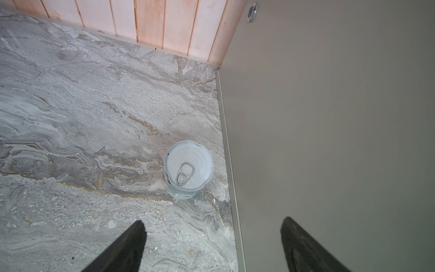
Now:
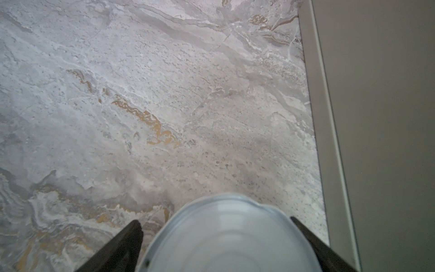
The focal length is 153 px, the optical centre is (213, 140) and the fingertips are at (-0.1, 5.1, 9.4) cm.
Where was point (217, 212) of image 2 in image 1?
[185, 146]
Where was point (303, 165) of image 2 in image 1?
[216, 142]
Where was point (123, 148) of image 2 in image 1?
[136, 137]
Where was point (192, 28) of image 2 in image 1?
[163, 82]
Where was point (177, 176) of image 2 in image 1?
[162, 148]
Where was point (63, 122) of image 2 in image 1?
[104, 126]
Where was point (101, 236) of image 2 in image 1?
[131, 171]
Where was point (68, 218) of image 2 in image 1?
[115, 165]
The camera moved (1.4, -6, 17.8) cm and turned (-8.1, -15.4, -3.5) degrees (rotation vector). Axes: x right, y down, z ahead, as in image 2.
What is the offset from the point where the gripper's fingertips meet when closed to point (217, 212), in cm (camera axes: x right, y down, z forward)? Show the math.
In image 1: (185, 146)
Lens distortion: small
With the camera's turn undone = (185, 146) rotated by (8.1, 15.4, 3.5) degrees = (227, 124)
Shift in y = 124 − 212 = -88 px
Pixels from centre = 124 − 140 = -16 px
Depth = (focal length × move down − pixels from centre × move ahead) ÷ shift = (153 × (-6) − (-16) × 17.8) ÷ (-88) = (-918 − (-284.8)) ÷ (-88) = -633.2 ÷ (-88) = 7.2 cm
Right of the camera ≈ 0.2 cm
Down from the camera ≈ 3.2 cm
Offset = (right, down, depth) − fingertips = (0.2, 3.2, 7.2) − (-0.1, 5.1, 9.4) = (0.3, -1.9, -2.2) cm
Between the fingers? no
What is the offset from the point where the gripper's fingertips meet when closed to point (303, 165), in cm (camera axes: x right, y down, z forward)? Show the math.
In image 1: (216, 142)
Lens distortion: small
With the camera's turn undone = (216, 142) rotated by (8.1, 15.4, 3.5) degrees = (259, 121)
Shift in x = 259 − 303 = -44 px
Pixels from centre = 259 − 213 = 46 px
Depth = (focal length × move right − pixels from centre × move ahead) ÷ shift = (153 × 1.4 − 46 × 17.8) ÷ (-44) = (214.2 − 818.8) ÷ (-44) = -604.6 ÷ (-44) = 13.7 cm
Right of the camera ≈ 8.1 cm
Down from the camera ≈ 2.1 cm
Offset = (right, down, depth) − fingertips = (8.1, 2.1, 13.7) − (-0.1, 5.1, 9.4) = (8.2, -3.0, 4.3) cm
Between the fingers? no
